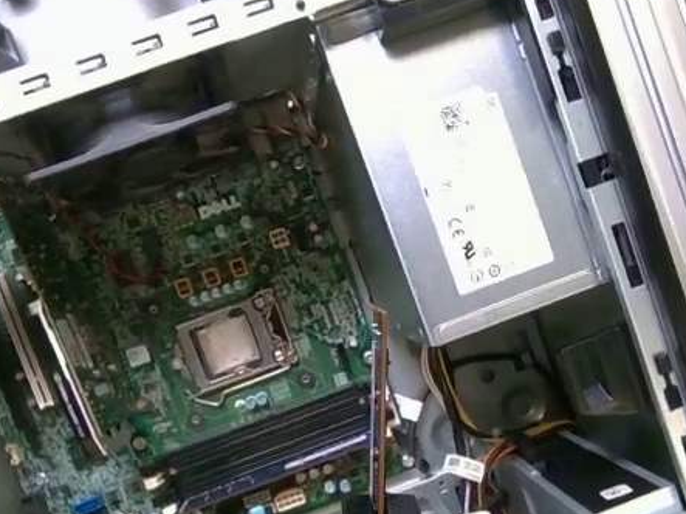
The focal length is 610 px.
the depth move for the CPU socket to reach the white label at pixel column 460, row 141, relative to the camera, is closer
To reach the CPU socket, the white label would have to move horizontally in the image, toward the left.
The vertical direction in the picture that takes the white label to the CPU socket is down.
